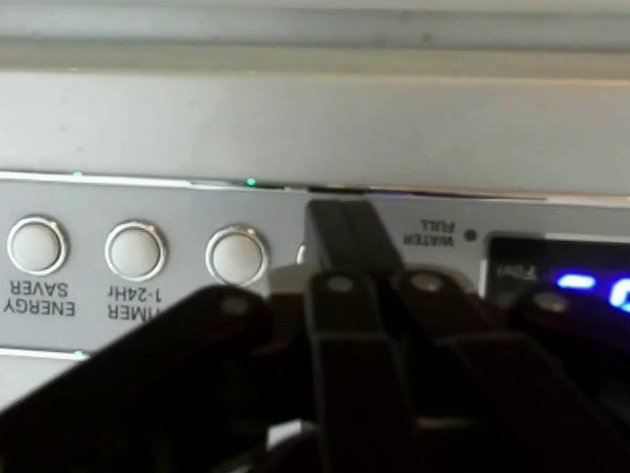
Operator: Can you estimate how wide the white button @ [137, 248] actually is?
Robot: 1.5 centimetres
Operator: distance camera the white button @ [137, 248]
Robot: 19.1 centimetres
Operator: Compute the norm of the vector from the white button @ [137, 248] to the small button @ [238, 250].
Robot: 2.6 centimetres
